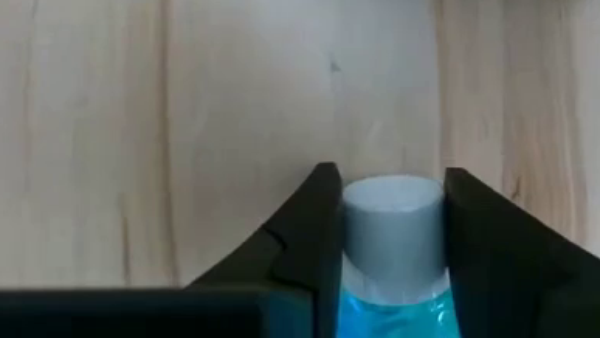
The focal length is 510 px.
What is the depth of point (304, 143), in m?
0.108
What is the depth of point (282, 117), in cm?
10.6
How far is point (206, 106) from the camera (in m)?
0.101
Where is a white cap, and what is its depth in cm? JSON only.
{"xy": [394, 272], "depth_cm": 9.7}
